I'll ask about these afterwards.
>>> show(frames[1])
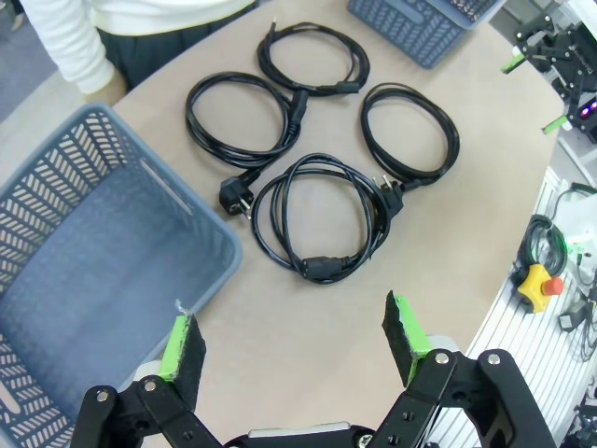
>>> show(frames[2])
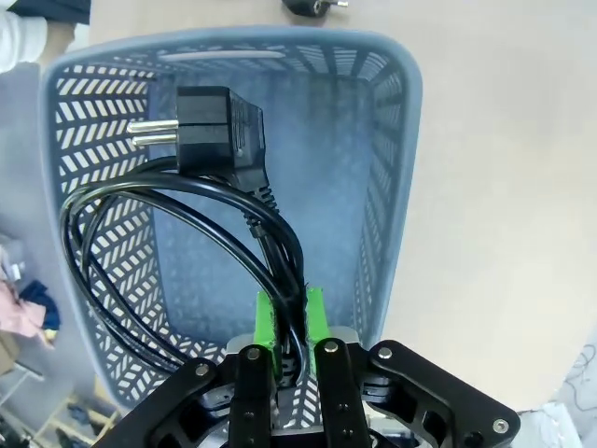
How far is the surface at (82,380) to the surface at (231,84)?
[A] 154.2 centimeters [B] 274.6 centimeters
[B] 274.6 centimeters
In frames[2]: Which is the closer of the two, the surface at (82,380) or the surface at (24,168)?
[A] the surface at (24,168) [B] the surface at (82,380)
[A] the surface at (24,168)
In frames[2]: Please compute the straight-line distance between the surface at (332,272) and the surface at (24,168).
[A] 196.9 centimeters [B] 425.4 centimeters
[A] 196.9 centimeters
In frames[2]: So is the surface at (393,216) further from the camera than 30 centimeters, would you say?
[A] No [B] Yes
[A] No
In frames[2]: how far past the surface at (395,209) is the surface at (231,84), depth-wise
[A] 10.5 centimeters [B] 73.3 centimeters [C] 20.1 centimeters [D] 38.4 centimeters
[A] 10.5 centimeters
